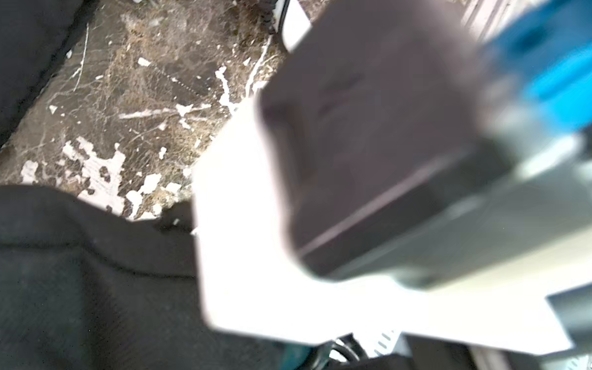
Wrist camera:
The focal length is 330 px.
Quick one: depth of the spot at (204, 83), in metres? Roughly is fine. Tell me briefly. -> From the lens, the spot at (204, 83) is about 0.35 metres away.
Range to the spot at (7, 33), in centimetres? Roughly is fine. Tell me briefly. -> Measured from the camera, the spot at (7, 33) is 26 centimetres away.
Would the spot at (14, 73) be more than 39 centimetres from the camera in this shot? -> No
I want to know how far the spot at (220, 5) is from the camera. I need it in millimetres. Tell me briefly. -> The depth of the spot at (220, 5) is 368 millimetres.
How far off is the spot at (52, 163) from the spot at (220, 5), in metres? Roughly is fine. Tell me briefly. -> A string stretched from the spot at (220, 5) to the spot at (52, 163) would measure 0.23 metres.
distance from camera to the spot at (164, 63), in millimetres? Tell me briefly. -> The spot at (164, 63) lies at roughly 334 millimetres from the camera.
